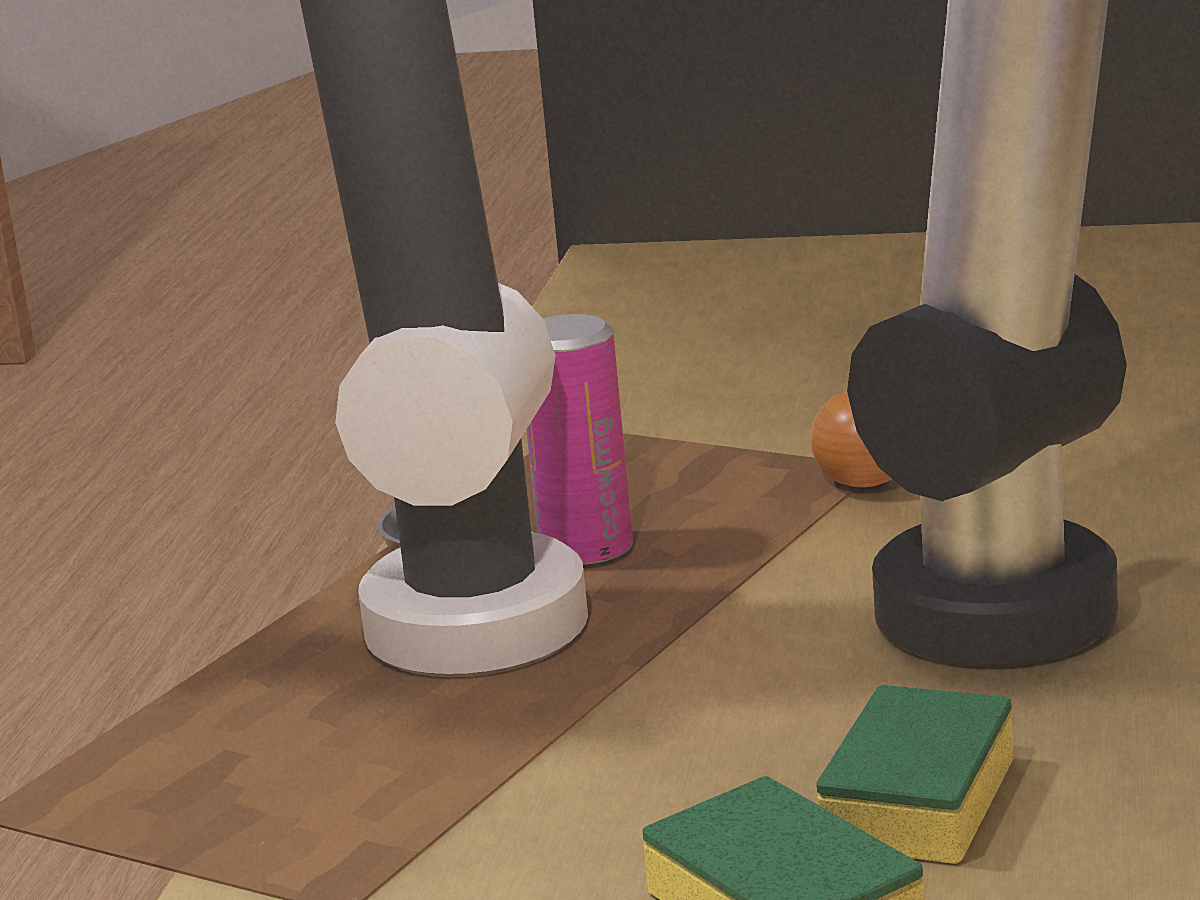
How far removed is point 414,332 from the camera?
1240 mm

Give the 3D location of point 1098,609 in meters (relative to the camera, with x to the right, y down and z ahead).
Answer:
(0.248, 0.079, 1.255)

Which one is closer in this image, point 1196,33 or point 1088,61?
point 1088,61

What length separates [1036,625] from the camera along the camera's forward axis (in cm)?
123.7

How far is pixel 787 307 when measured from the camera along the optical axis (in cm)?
181.1

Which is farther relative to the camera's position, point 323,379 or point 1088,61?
point 323,379

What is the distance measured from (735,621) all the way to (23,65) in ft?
13.25

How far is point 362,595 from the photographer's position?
1.32 meters

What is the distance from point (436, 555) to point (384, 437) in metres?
0.07

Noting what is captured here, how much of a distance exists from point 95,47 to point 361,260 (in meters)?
4.16

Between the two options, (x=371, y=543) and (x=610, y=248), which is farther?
(x=371, y=543)

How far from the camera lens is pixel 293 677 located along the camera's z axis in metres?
1.31

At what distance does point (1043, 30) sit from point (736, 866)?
1.310 ft

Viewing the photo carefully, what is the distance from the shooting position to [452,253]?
4.061 ft

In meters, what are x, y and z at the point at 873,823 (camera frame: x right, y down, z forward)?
(0.117, 0.160, 1.086)

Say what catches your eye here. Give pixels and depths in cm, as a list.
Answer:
- sponge [921,769]: 109.3 cm

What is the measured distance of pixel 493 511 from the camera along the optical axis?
1.29 m

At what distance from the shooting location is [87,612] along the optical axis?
3.02m
